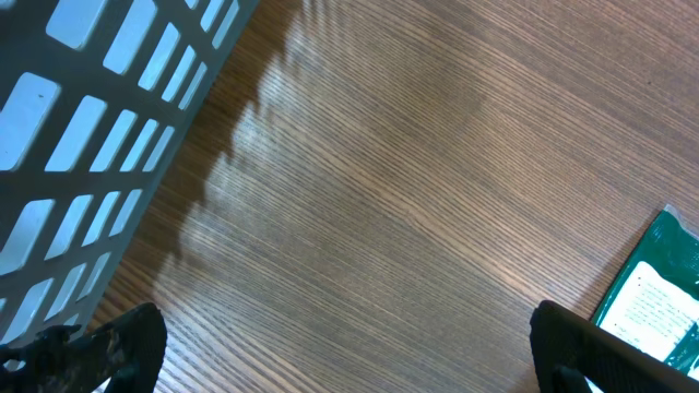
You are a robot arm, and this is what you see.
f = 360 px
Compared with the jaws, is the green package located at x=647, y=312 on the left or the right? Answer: right
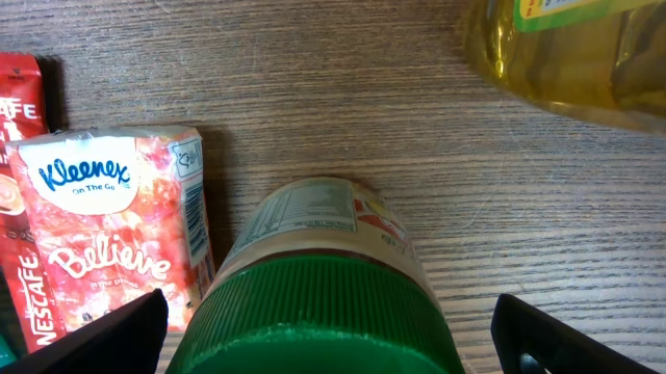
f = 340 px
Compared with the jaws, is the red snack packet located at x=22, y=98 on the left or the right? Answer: left
